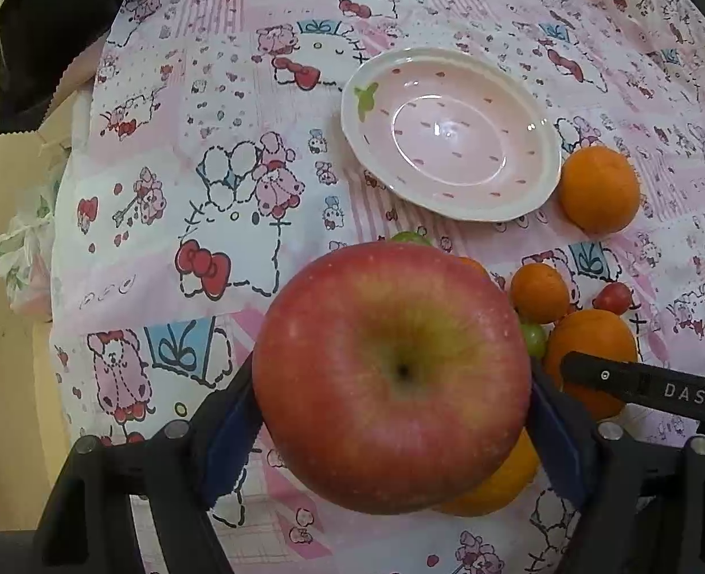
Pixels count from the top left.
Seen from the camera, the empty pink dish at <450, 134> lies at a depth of 29cm.
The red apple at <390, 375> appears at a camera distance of 8cm.
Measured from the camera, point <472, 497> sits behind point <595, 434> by 8cm.
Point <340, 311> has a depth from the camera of 8cm.
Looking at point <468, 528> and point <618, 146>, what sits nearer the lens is point <468, 528>.
